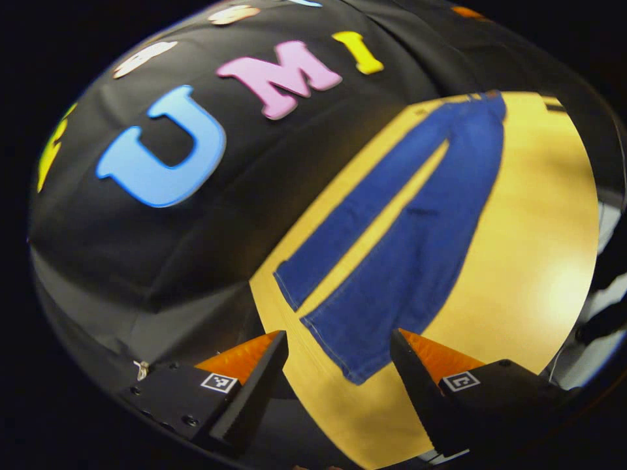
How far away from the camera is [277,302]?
19.55 inches

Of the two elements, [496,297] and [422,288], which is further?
[422,288]

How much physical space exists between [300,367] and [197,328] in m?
0.440

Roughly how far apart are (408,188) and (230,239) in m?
0.509

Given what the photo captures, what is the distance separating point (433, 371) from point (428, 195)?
1.303 ft

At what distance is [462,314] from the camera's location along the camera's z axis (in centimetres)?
19.0

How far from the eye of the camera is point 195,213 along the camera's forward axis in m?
0.487

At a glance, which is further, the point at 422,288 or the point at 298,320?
the point at 298,320

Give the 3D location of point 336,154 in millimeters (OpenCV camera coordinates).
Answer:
(74, -318, 672)

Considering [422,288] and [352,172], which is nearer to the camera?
[422,288]

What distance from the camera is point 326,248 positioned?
1.660ft

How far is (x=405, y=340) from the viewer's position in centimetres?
11.2

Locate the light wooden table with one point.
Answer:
(541,248)

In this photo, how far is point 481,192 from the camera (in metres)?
0.280

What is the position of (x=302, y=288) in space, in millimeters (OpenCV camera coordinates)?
(-27, 139, 468)

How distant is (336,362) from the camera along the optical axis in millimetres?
263

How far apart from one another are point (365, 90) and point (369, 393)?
0.961 meters

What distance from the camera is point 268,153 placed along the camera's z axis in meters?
0.534
